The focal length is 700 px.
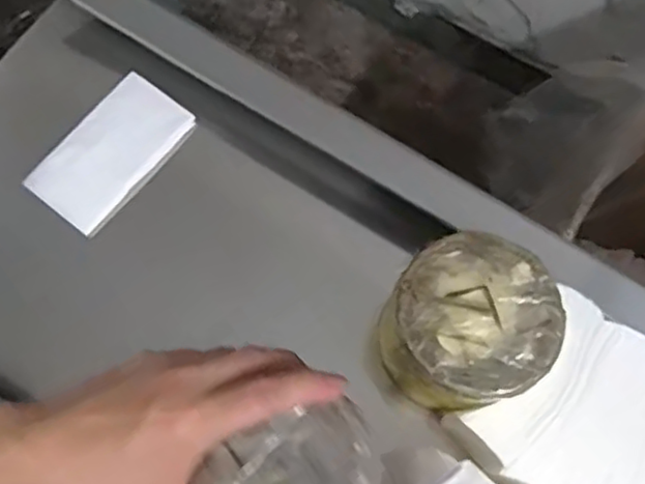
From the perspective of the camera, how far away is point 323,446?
37.3 centimetres

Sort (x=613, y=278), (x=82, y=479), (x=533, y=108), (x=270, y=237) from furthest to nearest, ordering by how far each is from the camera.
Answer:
(x=533, y=108), (x=270, y=237), (x=613, y=278), (x=82, y=479)

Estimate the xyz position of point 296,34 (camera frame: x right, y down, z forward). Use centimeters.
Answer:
(-5.4, -43.3, 147.9)

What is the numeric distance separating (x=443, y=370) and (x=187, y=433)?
141mm

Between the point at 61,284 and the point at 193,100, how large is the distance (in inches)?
6.96

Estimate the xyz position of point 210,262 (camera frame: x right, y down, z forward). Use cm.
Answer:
(-9.3, 1.7, 58.5)

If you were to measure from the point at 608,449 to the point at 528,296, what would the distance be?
0.101m

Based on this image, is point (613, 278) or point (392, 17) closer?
point (613, 278)

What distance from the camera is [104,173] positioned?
0.500 metres

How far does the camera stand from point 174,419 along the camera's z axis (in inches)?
13.78

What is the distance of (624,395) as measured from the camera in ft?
1.368

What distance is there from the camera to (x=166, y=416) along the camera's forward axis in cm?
34.9

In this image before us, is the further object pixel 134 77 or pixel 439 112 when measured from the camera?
pixel 439 112

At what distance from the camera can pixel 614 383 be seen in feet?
1.376

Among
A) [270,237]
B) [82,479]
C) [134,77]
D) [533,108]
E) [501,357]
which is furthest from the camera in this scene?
[533,108]

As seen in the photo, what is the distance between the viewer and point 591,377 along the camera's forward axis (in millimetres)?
421

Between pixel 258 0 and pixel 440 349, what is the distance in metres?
1.258

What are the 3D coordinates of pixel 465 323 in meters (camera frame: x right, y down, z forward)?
(0.080, 0.046, 0.392)

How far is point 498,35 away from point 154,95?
97.9 centimetres

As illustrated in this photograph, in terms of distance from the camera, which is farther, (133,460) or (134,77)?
(134,77)

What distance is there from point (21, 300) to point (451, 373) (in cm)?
34.1

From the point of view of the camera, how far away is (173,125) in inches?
20.23

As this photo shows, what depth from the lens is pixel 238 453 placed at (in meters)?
0.370
